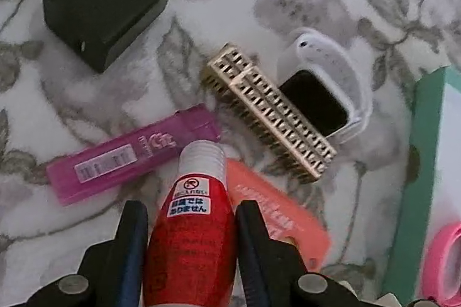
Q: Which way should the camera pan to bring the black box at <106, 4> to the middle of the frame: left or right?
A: left
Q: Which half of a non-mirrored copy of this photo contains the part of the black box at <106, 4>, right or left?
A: left
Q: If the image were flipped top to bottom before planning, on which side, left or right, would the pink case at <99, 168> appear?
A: left
